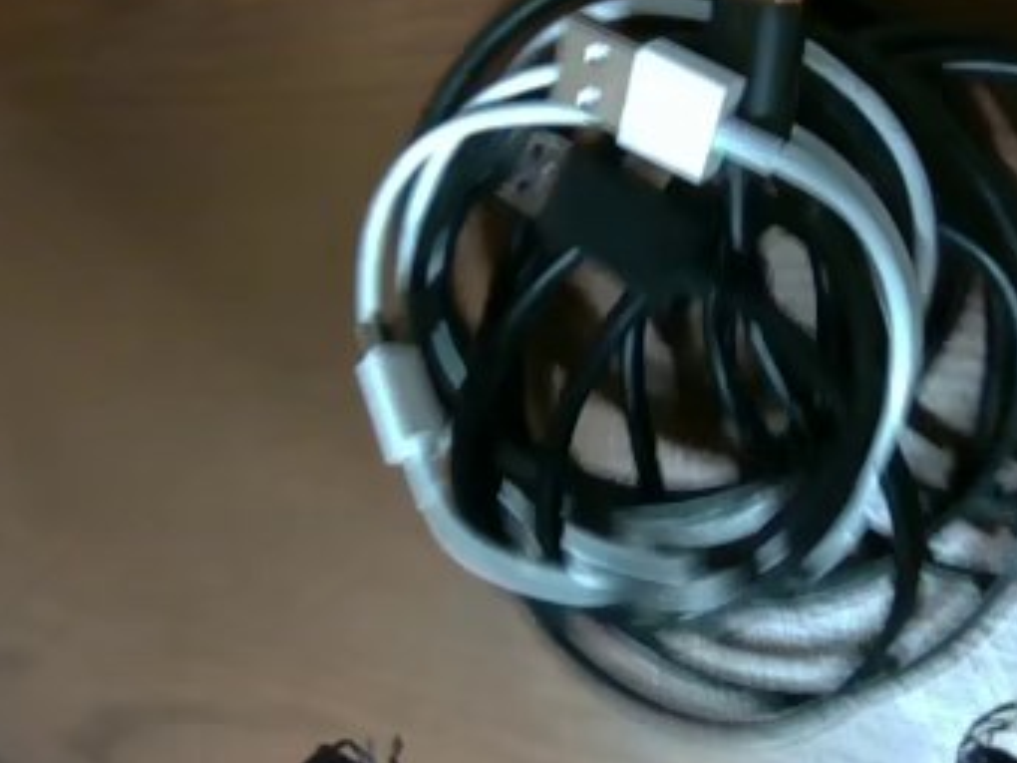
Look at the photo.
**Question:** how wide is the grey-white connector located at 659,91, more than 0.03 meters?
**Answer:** No

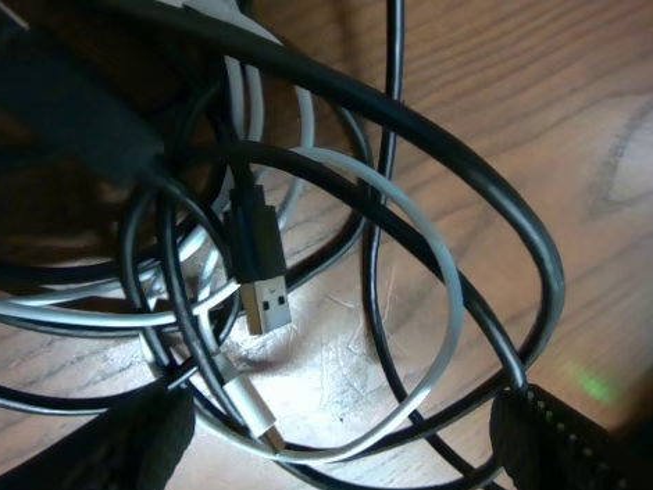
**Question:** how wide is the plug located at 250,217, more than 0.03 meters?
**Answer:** No

